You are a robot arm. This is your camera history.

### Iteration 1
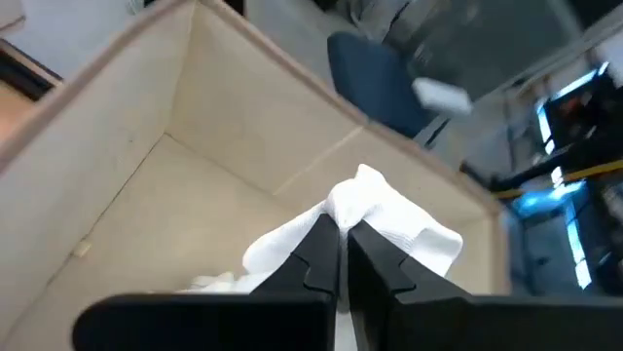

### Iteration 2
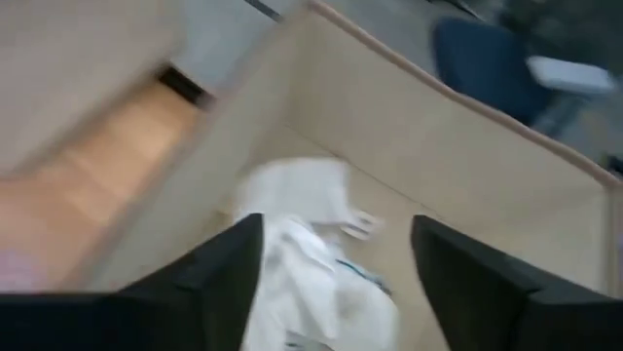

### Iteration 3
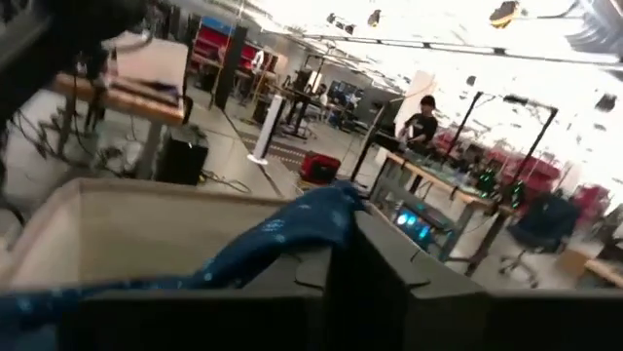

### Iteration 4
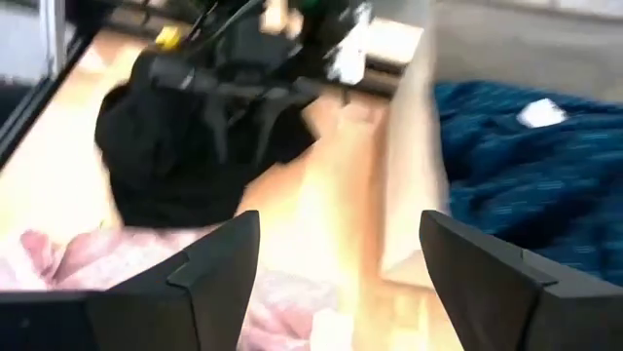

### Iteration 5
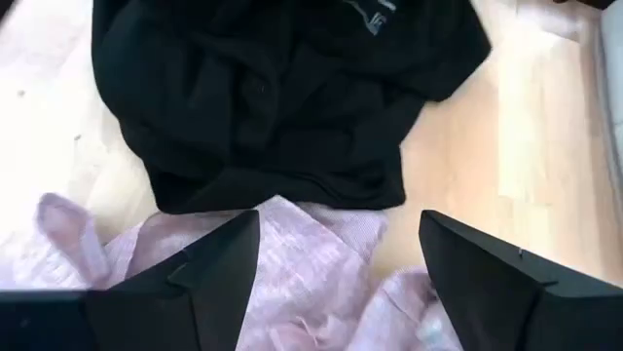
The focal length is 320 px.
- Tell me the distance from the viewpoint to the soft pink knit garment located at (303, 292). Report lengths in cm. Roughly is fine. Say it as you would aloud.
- sixteen centimetres
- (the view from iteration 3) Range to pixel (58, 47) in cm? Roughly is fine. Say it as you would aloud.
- twenty-nine centimetres
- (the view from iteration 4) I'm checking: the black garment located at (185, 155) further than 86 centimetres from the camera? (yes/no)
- no
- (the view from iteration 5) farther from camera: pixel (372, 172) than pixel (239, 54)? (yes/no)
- yes
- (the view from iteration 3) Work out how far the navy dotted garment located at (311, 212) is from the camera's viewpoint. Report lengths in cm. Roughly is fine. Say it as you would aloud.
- nine centimetres
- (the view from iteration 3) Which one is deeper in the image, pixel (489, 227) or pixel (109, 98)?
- pixel (489, 227)
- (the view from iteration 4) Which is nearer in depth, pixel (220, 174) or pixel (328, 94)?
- pixel (220, 174)
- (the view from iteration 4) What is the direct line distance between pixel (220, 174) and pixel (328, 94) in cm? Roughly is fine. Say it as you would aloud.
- twenty-three centimetres
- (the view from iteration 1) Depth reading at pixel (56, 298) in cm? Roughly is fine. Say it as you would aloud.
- twenty-six centimetres
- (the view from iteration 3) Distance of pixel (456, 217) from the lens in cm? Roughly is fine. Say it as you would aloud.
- two hundred eighty-seven centimetres
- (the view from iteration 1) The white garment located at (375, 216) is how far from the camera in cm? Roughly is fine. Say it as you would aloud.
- ten centimetres
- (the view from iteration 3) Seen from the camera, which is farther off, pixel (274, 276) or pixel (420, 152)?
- pixel (420, 152)
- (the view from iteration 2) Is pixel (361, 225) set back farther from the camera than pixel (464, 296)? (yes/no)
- yes
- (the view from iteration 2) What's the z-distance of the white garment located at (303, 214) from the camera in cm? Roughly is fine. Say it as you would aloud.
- thirty-nine centimetres
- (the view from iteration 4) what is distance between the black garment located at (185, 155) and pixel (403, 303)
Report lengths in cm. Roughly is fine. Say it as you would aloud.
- thirty-four centimetres
